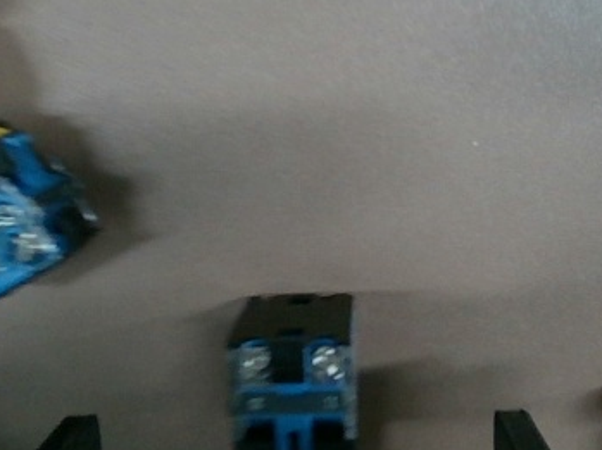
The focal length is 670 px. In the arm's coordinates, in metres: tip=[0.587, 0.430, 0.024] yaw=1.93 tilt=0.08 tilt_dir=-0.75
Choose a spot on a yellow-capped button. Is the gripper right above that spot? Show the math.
Yellow-capped button: at (295, 412)
Spot straight below the gripper: (298, 424)
Error right in the picture ≈ 0.001 m
Error up in the picture ≈ 0.007 m
Picture right, in the arm's axes = (cos(yaw), sin(yaw)) = (cos(1.93), sin(1.93)) = (-0.352, 0.936)
Picture up, in the arm's axes = (-sin(yaw), cos(yaw)) = (-0.936, -0.352)
Move = error right × picture right + error up × picture up = 0.001 × (-0.352, 0.936) + 0.007 × (-0.936, -0.352) = (-0.007, -0.002) m
Target = tip + move = (0.587, 0.430) + (-0.007, -0.002) = (0.580, 0.428) m
Length of the move = √((-0.007)² + (-0.002)²) = 0.007 m
Lined up (within 0.02 m)? 0.007 < 0.02, so yes
